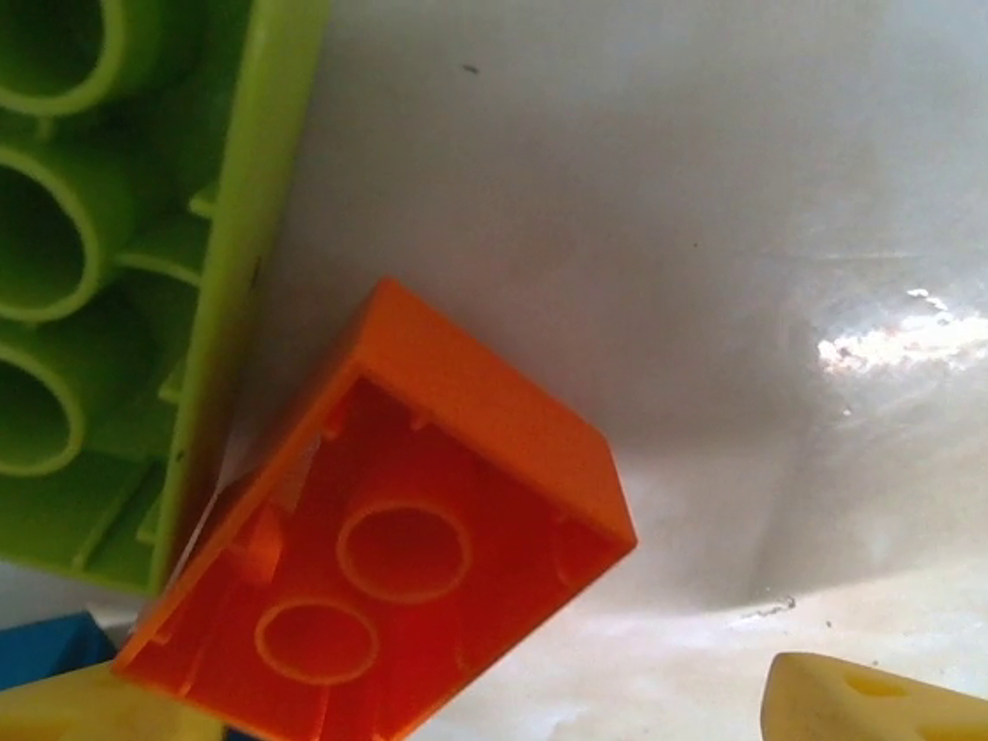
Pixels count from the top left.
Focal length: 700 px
the lime green plastic brick at (x=119, y=133) offset left or right (cm; positive means right):
-3.5
sideways alignment to the small orange studded plastic brick at (x=381, y=563) (cm; positive means right):
-1.2
viewer distance to the lime green plastic brick at (x=119, y=133) (cm):
6.2
